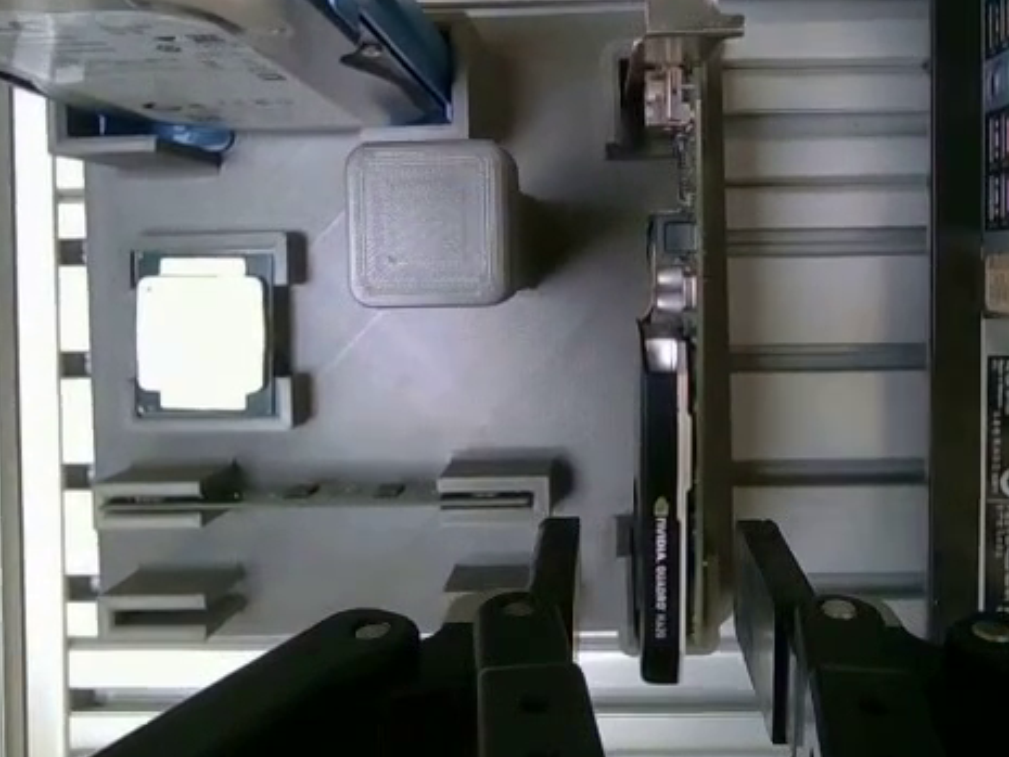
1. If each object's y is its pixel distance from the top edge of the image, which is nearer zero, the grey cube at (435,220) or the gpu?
the grey cube
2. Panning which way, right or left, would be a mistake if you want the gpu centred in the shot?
left
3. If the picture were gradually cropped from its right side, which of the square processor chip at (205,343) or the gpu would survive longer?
the square processor chip
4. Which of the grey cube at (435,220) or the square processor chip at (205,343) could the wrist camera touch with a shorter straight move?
the grey cube
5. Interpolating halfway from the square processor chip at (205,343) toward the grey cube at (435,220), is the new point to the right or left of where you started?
right
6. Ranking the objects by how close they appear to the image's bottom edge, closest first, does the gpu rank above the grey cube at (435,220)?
yes
